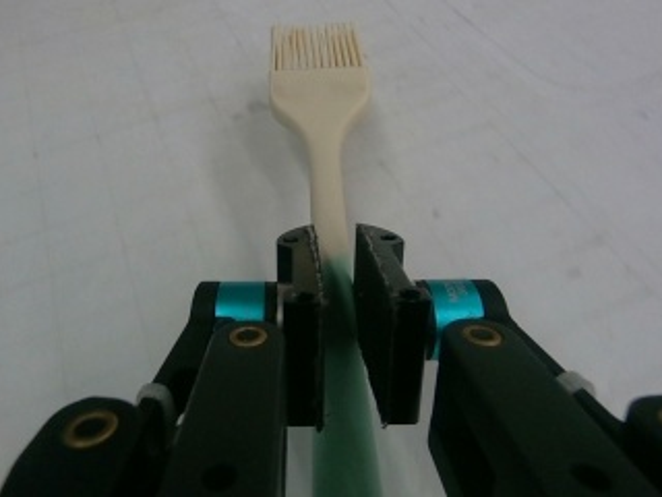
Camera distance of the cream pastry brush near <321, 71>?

14.1 centimetres

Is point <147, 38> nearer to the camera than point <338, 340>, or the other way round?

Point <338, 340>

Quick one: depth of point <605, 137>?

17.6 centimetres

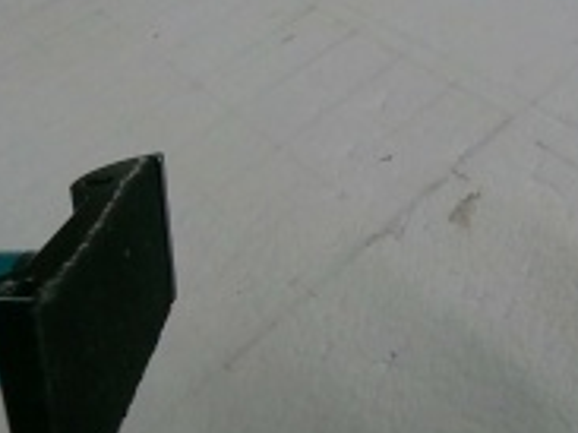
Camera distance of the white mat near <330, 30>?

21.0 centimetres

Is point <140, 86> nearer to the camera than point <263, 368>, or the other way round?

Point <263, 368>

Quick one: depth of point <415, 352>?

13.9 centimetres

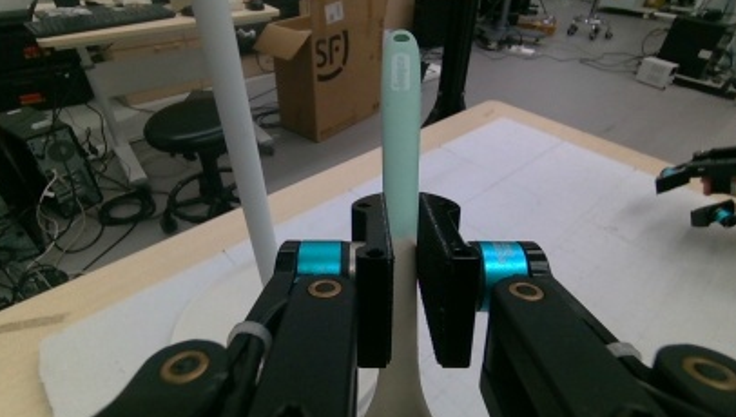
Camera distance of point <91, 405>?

32.4 centimetres

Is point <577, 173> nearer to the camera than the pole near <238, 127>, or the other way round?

The pole near <238, 127>

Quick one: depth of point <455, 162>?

65.5 centimetres

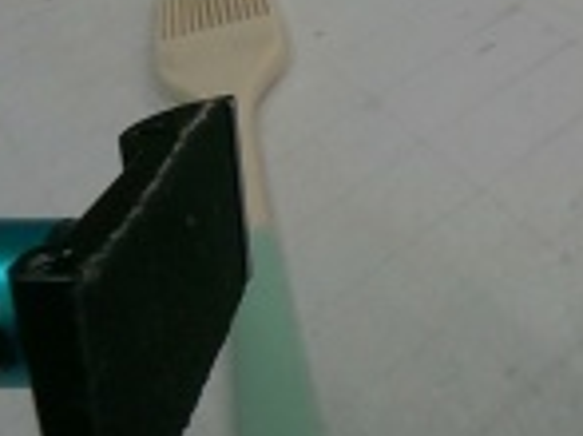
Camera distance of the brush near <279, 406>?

15.9 centimetres

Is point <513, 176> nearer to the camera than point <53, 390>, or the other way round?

Point <53, 390>

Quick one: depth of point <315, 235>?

18.2 centimetres

